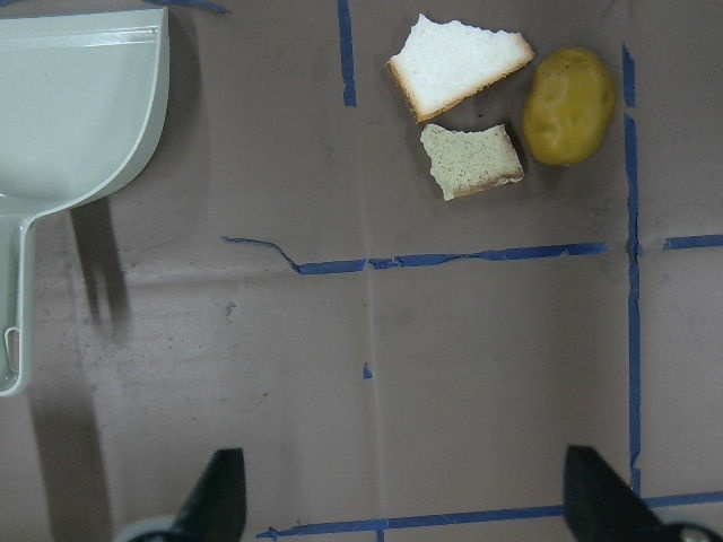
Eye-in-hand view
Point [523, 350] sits 47 cm from the camera.
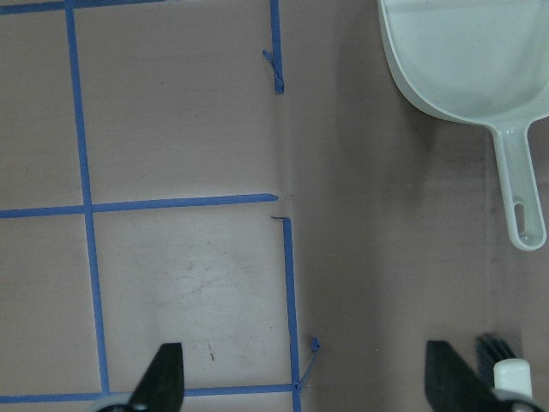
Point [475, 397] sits 11 cm from the camera.
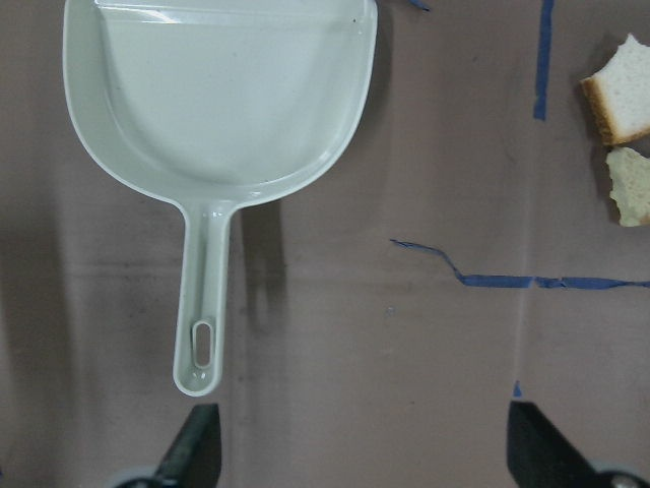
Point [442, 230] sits 40 cm from the camera.
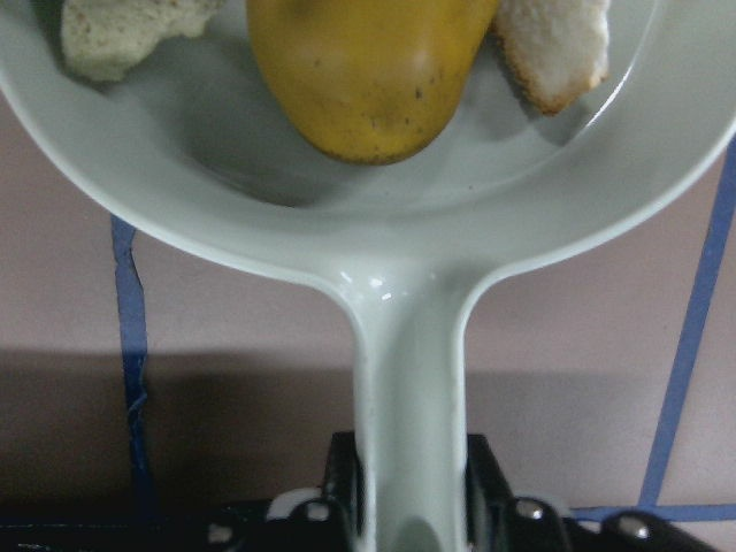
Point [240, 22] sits 17 cm from the camera.
